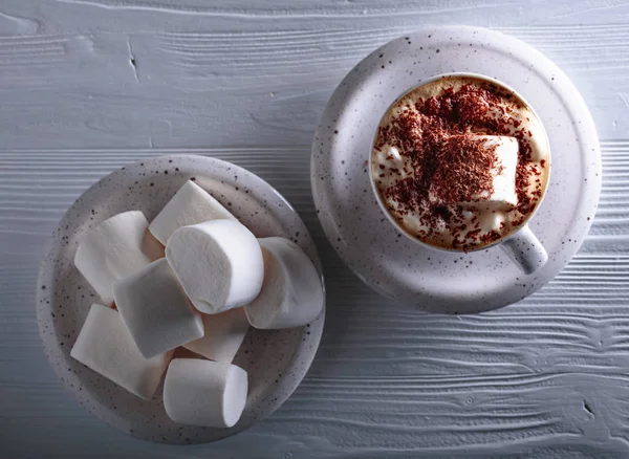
<question>What depth would a depth sensor at the camera report for the speckled saucer at x=372, y=224? Use a full sentence.</question>
<answer>In this image, the depth of the speckled saucer at x=372, y=224 is roughly 49.7 cm.</answer>
<question>Of the spot at pixel x=617, y=274 and the white ceramic mug at x=513, y=240, which one is farther from the camera? Use a full sentence.</question>
<answer>Between the white ceramic mug at x=513, y=240 and the spot at pixel x=617, y=274, the one lying at greater depth is the spot at pixel x=617, y=274.</answer>
<question>how far is the white marshmallow pile at x=188, y=303 from the marshmallow at x=117, y=353 in real life
Use a full sentence.</question>
<answer>The 3D distance between the marshmallow at x=117, y=353 and the white marshmallow pile at x=188, y=303 comes to 4.8 cm.</answer>
<question>From this vantage point, how far off is the hot chocolate drink at x=459, y=161? Use a full sentence.</question>
<answer>The z-distance from the camera to the hot chocolate drink at x=459, y=161 is 44.1 cm.</answer>
<question>Find the distance between the marshmallow at x=117, y=353 and the camera. Use a full sentence.</question>
<answer>The distance from the camera to the marshmallow at x=117, y=353 is 47.9 cm.</answer>
<question>How far does the white marshmallow pile at x=188, y=303 lie from the point of view of this shot? Use a full sentence.</question>
<answer>From where the picture was taken, the white marshmallow pile at x=188, y=303 is about 46.2 cm away.</answer>
